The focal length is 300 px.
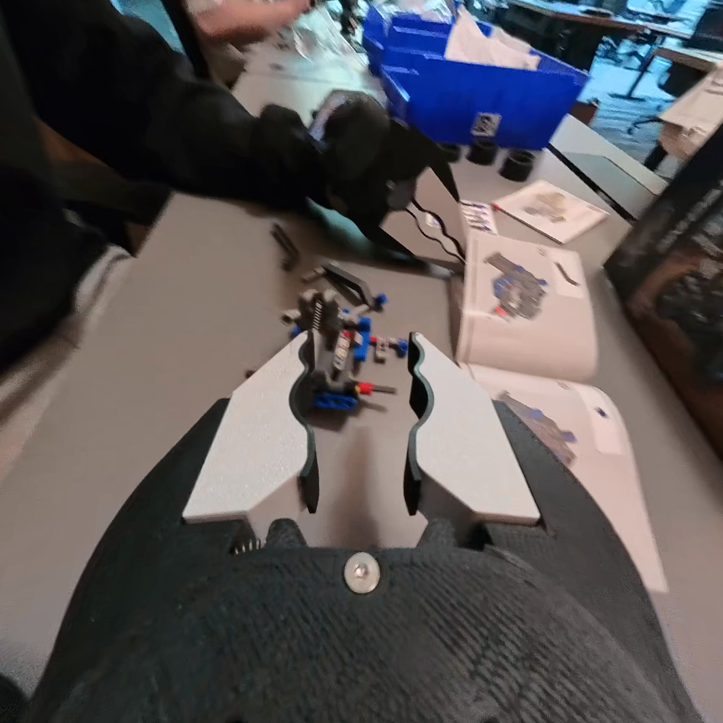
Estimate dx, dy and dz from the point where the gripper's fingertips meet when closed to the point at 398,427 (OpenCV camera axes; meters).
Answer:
(0.024, 0.058, 0.047)

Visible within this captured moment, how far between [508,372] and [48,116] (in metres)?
0.487

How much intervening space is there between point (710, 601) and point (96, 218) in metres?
0.668

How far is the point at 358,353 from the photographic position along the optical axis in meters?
0.209

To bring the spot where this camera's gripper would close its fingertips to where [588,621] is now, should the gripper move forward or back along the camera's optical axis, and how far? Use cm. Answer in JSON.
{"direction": "back", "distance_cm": 10.6}

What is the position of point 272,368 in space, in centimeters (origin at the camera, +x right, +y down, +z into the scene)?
(-3.1, 0.2, 10.5)

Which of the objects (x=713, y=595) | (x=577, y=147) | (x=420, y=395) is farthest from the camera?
(x=577, y=147)

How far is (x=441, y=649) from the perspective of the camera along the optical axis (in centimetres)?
4.2

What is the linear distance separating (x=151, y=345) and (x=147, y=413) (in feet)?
0.181

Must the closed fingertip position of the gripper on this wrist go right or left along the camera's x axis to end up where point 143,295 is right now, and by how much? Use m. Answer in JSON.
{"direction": "left", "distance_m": 0.174}

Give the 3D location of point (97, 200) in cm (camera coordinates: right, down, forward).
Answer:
(-34.1, -20.8, 39.2)

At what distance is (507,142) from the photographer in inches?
21.11

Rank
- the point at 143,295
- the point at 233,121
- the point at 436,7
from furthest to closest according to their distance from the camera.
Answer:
the point at 436,7 → the point at 233,121 → the point at 143,295

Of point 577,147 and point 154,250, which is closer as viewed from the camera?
point 154,250

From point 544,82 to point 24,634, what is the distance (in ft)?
2.506

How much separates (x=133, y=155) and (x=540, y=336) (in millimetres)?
440

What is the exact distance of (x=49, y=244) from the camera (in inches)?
9.87

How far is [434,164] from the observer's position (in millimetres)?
252

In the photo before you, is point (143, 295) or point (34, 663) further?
point (143, 295)

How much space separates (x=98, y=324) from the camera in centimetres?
22.1

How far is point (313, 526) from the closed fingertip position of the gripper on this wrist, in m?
0.105

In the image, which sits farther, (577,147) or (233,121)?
(577,147)

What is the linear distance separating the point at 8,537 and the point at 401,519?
0.624 ft

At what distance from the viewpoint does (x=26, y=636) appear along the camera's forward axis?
0.125 metres

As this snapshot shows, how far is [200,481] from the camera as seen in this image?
0.223 feet

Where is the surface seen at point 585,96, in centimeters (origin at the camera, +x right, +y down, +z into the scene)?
(283.6, -335.2, 384.3)

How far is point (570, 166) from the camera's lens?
52.6cm
